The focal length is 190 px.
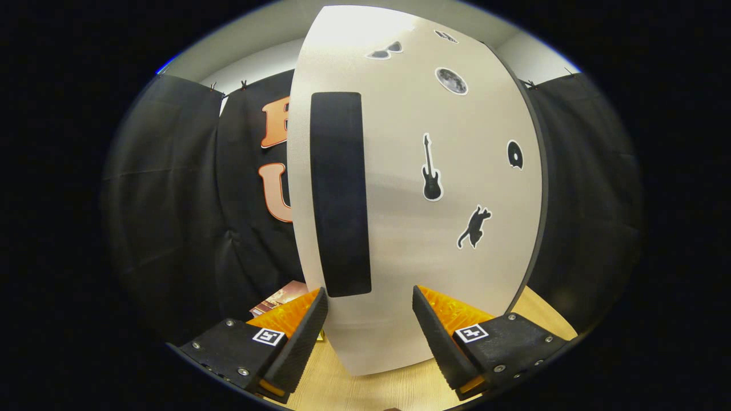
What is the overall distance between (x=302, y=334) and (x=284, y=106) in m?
0.910

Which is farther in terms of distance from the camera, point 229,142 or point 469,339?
point 229,142

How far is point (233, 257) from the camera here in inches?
24.87

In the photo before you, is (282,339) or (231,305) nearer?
(282,339)

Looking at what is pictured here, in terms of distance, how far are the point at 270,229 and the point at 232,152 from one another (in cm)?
45.3

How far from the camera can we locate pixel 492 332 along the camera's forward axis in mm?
60

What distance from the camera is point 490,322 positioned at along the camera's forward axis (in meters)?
0.070

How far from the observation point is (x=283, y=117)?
0.646 metres

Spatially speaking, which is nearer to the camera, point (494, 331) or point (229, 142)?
point (494, 331)

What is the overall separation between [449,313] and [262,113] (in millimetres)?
985

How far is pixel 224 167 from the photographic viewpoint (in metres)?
0.630

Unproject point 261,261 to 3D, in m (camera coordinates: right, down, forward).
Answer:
(-0.480, 0.241, 0.692)

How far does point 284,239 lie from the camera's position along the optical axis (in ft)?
2.288

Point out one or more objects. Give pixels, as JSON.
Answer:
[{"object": "light wood-grain bench", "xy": [371, 391]}, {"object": "cat", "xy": [473, 227]}, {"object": "shoe cabinet door", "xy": [457, 285]}, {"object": "guitar", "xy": [432, 169]}]

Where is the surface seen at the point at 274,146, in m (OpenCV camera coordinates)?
(-0.400, -0.313, 0.655)

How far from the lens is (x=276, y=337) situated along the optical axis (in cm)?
6.6

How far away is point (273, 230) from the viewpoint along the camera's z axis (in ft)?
2.271

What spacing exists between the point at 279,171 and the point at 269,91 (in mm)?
519
